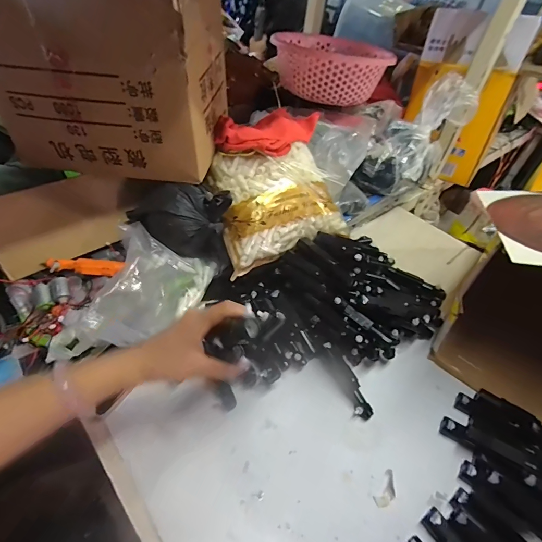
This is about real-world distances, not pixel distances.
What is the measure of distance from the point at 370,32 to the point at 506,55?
53.0 centimetres

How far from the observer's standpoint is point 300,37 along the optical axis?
2.754 ft

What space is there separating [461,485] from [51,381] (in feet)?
1.572

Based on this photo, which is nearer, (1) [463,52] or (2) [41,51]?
(2) [41,51]

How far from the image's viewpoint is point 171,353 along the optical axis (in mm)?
342

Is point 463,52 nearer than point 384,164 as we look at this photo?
No

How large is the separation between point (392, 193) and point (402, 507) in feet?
1.904

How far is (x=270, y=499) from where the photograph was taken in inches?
15.99

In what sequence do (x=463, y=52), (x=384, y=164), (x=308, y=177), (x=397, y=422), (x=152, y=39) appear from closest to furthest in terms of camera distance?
1. (x=152, y=39)
2. (x=397, y=422)
3. (x=308, y=177)
4. (x=384, y=164)
5. (x=463, y=52)

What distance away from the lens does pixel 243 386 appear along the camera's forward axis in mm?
486

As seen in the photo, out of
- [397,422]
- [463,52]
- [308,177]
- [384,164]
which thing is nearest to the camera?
[397,422]

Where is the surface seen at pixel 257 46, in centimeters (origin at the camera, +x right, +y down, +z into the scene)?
(-5.7, -92.6, 141.2)

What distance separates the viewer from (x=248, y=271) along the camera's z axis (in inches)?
22.60

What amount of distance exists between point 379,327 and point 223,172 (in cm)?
36.1

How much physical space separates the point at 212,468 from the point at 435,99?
83.4cm

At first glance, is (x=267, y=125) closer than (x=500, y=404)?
No

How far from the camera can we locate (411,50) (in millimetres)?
881

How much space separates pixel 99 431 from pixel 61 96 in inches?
17.15

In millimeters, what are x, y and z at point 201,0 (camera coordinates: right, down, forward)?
(-90, -352, 445)

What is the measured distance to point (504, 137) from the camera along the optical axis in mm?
1229

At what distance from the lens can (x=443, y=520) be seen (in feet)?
1.276

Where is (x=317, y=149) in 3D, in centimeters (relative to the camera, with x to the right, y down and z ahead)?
(8.8, -23.0, 65.1)

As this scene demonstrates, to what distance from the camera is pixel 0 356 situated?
0.497 metres
